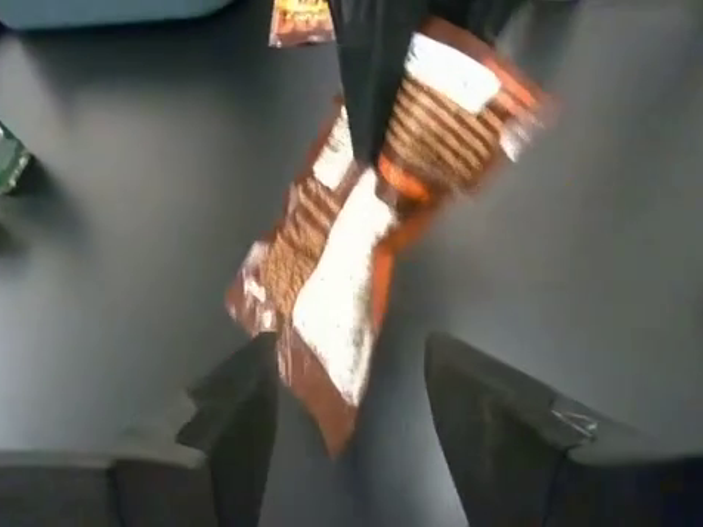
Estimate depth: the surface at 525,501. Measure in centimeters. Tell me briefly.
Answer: The camera is 6.8 centimeters from the surface at 525,501.
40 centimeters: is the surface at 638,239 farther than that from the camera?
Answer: no
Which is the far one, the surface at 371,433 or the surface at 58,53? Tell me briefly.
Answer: The farther one is the surface at 58,53.
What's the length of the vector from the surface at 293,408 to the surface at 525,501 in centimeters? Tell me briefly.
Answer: approx 19.3 centimeters
